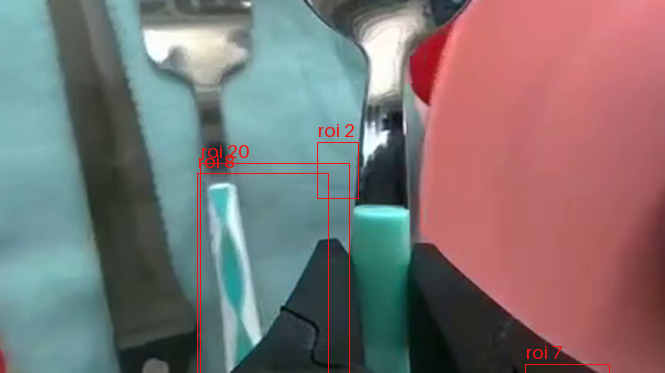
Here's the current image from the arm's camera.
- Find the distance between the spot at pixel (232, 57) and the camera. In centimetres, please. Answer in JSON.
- {"value_cm": 15.1}
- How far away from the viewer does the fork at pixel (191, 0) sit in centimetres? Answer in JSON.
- {"value_cm": 14.8}
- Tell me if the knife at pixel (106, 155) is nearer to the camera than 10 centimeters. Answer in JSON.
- {"value": false}
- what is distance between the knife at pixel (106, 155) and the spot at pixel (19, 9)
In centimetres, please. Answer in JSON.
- {"value_cm": 4.1}
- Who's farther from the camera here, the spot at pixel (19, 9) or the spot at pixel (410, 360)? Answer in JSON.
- {"value": "spot at pixel (19, 9)"}
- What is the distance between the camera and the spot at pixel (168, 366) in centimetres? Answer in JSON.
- {"value_cm": 14.5}
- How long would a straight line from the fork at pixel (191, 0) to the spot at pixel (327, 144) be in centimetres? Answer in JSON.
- {"value_cm": 5.2}
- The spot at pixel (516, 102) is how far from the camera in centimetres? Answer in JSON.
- {"value_cm": 16.5}
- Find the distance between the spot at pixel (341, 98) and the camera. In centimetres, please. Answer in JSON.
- {"value_cm": 15.6}
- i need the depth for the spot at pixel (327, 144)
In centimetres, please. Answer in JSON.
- {"value_cm": 15.4}
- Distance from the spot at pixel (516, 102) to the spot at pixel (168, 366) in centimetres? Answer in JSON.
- {"value_cm": 12.1}
